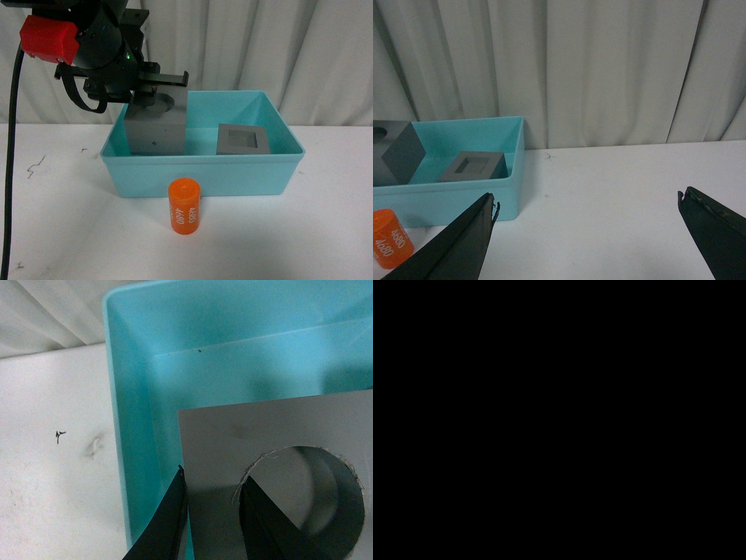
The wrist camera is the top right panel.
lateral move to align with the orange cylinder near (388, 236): 24.6 centimetres left
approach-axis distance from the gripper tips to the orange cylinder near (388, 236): 13.3 centimetres
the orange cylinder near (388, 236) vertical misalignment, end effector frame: 20.1 centimetres down
